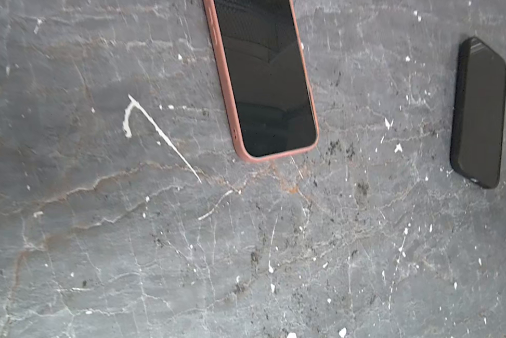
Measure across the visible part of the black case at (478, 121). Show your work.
Actual size ≈ 15.3 cm
Endpoints: (473, 181), (485, 43)
Apparent size = sqrt((485 - 473)^2 + (181 - 43)^2) = 139 px
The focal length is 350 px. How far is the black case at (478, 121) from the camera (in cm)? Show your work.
Distance = focal length * actual size / apparent size = 350 * 15.3 / 139 = 38.5 cm
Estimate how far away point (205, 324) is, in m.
0.229
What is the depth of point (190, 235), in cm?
23.0
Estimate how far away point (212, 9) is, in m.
0.247
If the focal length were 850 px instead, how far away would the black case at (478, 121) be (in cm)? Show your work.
Distance = focal length * actual size / apparent size = 850 * 15.3 / 139 = 93.6 cm
